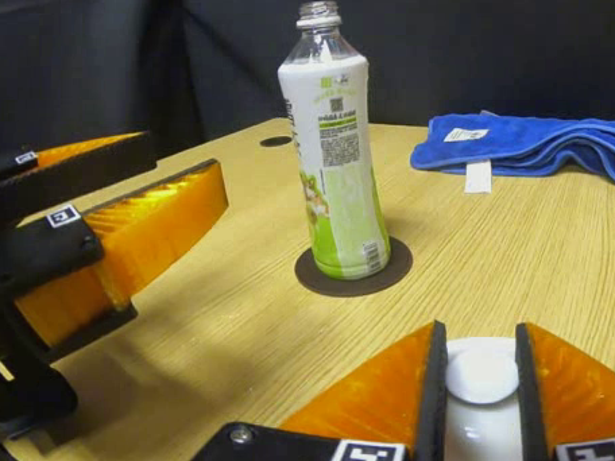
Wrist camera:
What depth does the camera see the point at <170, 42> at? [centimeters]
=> Approximately 87.3 centimeters
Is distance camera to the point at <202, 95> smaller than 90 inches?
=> Yes
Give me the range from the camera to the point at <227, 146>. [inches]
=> Approximately 30.9 inches
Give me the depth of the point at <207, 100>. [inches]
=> Approximately 39.3 inches
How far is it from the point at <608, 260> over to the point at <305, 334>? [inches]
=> Approximately 9.0 inches
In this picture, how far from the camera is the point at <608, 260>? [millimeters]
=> Approximately 267 millimeters
